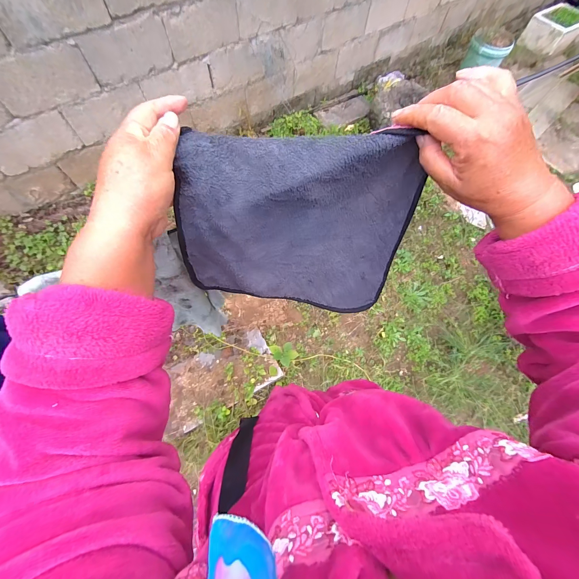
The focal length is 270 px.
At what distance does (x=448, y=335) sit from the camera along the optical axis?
1.447 meters

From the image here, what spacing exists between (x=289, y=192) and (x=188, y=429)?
1.238 meters

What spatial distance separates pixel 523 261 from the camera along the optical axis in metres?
0.257

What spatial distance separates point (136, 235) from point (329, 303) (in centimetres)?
27.7

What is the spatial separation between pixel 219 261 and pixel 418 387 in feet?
4.330

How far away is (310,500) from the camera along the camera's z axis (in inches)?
7.78

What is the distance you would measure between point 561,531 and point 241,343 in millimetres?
1268

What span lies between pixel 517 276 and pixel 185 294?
42.3cm

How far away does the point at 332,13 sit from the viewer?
5.670 ft

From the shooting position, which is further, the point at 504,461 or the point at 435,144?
the point at 435,144

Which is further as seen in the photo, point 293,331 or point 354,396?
point 293,331

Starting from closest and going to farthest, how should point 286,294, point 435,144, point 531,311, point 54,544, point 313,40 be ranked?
point 54,544
point 435,144
point 531,311
point 286,294
point 313,40

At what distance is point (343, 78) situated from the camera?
2178 millimetres

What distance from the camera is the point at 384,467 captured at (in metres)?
0.218

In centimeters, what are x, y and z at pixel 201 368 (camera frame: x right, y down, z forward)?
(-42.9, 38.1, 130.9)

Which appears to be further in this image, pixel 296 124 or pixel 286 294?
pixel 296 124

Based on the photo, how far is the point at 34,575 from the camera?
14.4 cm

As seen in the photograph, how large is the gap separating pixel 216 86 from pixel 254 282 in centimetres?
180.2

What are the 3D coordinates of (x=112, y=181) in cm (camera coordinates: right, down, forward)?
(-13.5, -8.2, 20.5)

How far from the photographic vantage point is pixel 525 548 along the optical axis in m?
0.150

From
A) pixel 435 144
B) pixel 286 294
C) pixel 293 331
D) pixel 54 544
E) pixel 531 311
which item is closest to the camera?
pixel 54 544

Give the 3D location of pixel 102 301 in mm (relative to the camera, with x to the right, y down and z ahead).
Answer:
(-137, 9, 198)

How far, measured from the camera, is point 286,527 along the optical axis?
17.9 cm
